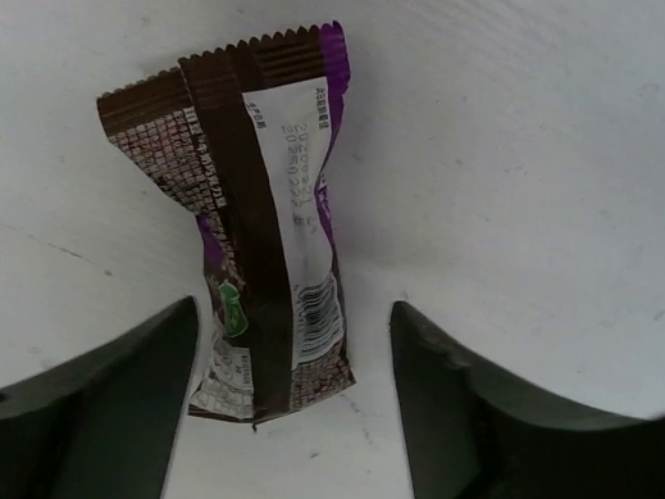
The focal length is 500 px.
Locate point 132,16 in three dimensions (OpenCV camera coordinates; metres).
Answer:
(-0.051, -0.059, 0.125)

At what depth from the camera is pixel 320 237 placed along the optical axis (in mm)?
135

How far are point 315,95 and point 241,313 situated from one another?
6.0 cm

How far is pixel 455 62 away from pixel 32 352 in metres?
0.179

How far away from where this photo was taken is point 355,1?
0.123m

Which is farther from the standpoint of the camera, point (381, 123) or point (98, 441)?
point (381, 123)

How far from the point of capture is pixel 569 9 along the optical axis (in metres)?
0.124

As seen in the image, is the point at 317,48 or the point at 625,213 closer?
the point at 317,48

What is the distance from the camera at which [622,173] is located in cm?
14.5

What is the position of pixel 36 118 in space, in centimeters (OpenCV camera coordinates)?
(-8.4, -3.7, 13.9)

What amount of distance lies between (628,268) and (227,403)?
13.6cm

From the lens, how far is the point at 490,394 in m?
0.080

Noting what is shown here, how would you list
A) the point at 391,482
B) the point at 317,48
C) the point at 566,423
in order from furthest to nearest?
1. the point at 391,482
2. the point at 317,48
3. the point at 566,423

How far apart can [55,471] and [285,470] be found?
167 millimetres

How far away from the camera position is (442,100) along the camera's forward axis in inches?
5.33

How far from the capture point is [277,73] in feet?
0.388

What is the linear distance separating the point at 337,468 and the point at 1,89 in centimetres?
18.8

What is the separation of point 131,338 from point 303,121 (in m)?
0.065

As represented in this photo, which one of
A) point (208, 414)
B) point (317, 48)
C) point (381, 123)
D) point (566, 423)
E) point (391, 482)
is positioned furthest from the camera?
point (391, 482)

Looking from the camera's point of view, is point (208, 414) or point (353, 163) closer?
point (353, 163)

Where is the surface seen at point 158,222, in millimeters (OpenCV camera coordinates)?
(-55, -8, 156)

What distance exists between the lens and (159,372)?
0.113 meters

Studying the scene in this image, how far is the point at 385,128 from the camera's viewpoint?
0.140 metres
